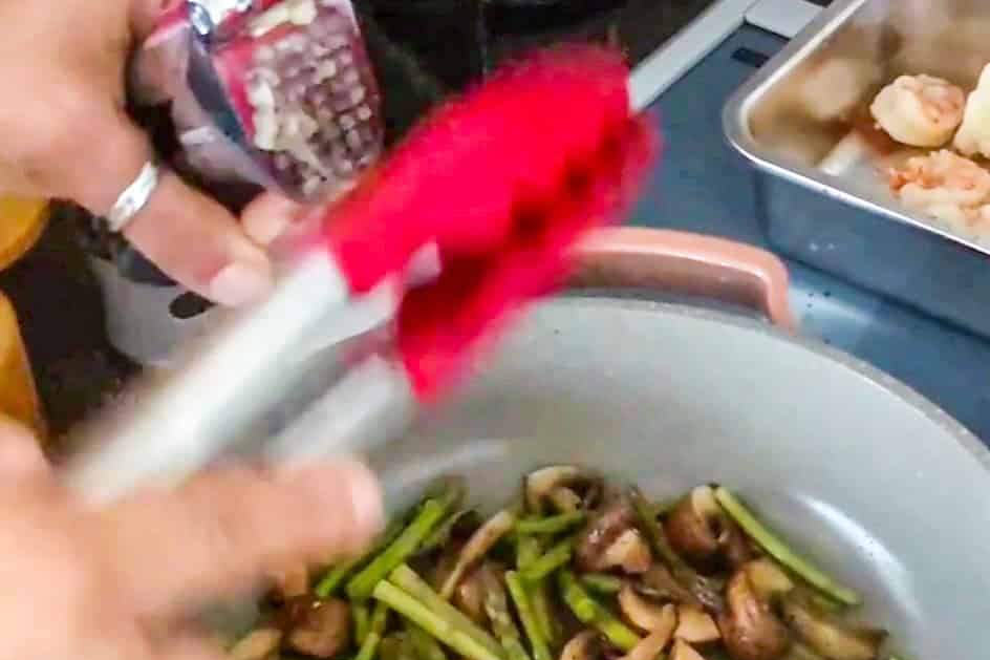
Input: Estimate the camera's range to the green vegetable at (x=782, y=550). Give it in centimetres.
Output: 80.8
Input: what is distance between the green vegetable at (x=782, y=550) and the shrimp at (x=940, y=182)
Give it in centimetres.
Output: 17.3
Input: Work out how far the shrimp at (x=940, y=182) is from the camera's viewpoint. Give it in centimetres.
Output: 89.3
